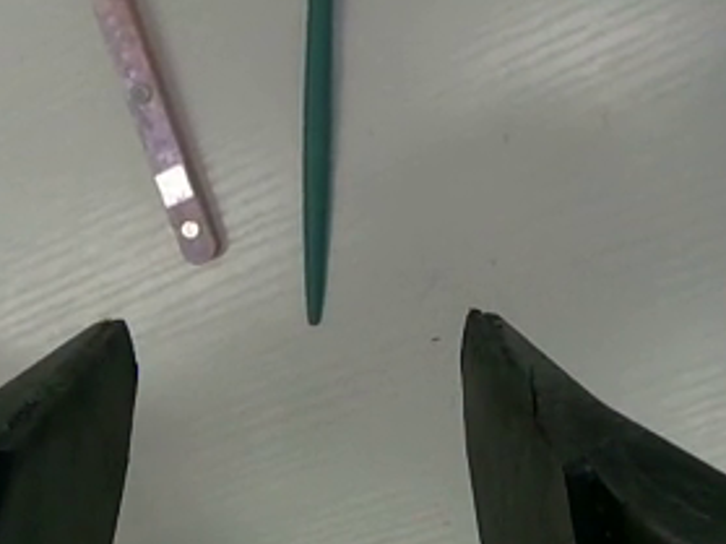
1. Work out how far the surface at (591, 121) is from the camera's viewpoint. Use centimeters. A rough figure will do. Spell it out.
Thirty-one centimetres
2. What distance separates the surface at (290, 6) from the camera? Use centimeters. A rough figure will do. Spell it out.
Thirty-two centimetres
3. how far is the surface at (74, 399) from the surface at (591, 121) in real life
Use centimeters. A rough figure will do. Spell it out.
Twenty-three centimetres
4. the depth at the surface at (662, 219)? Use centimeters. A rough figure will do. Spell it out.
Thirty-one centimetres
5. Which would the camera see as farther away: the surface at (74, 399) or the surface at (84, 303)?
The surface at (84, 303)
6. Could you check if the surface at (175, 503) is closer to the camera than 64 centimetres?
Yes
